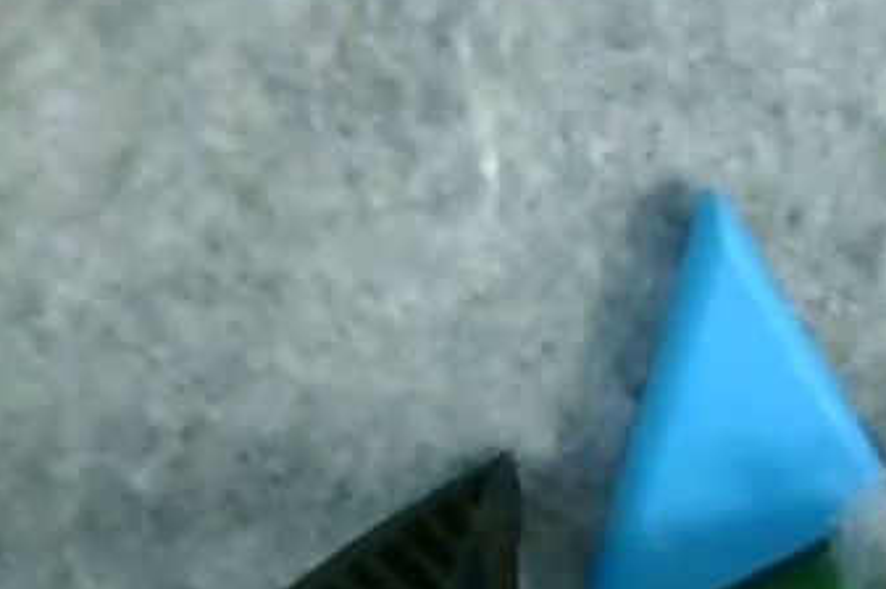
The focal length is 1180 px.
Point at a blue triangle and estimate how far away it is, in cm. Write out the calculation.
Location: (750, 456)
Edge pixels: (638, 419), (872, 488)
Apparent size = √((872 - 638)² + (488 - 419)²) = 244 px
Real size ≈ 2.2 cm
Depth = focal length · real size / apparent size = 1180 · 2.2 / 244 = 10.6 cm
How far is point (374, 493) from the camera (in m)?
0.12
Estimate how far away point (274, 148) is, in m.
0.10
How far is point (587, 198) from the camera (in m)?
0.11
